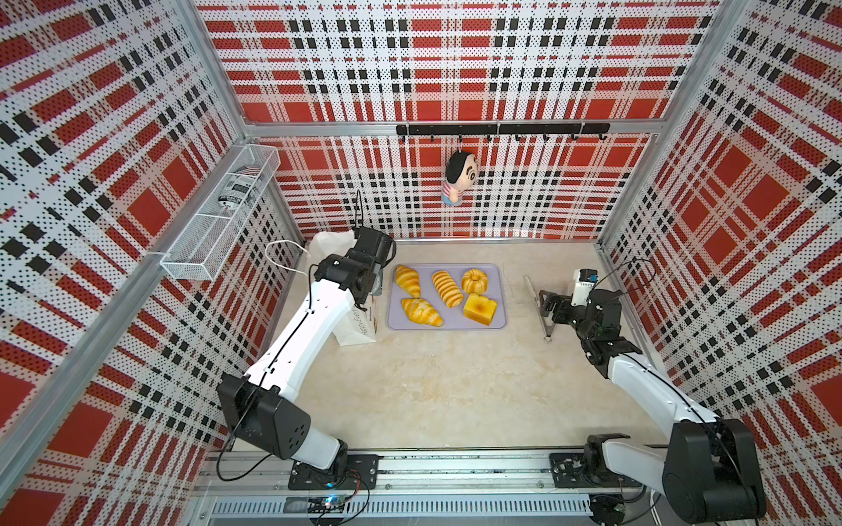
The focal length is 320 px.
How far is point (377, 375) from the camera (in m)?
0.91
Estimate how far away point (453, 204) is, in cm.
101.7
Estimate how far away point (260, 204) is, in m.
1.02
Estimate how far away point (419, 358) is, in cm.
93.8
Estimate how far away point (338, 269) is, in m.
0.53
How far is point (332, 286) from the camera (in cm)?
51.6
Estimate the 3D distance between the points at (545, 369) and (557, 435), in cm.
16.5
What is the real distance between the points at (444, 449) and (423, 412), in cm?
10.2
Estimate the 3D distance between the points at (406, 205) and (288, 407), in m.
0.87
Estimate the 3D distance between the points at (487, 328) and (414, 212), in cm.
51.0
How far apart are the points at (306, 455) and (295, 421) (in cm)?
15.3
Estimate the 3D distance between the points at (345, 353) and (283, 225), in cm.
54.0
